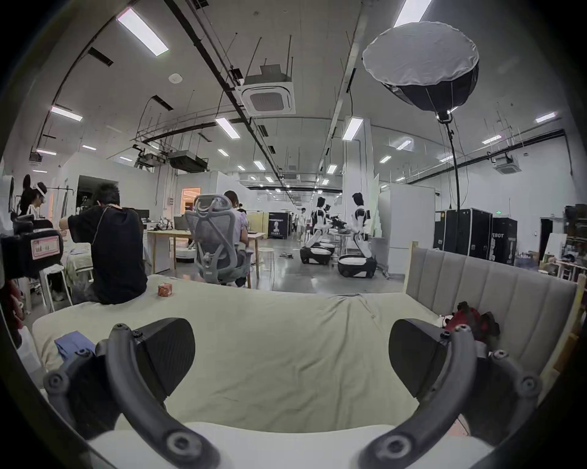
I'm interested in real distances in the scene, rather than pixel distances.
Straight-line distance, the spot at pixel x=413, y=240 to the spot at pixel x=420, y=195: 0.79 meters.
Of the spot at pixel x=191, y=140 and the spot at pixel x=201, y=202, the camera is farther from the spot at pixel x=191, y=140.
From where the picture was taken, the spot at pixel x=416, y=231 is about 2.53 meters away.
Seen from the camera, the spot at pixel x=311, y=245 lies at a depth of 3.61 meters.
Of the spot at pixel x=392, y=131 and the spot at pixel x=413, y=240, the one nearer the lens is the spot at pixel x=413, y=240.
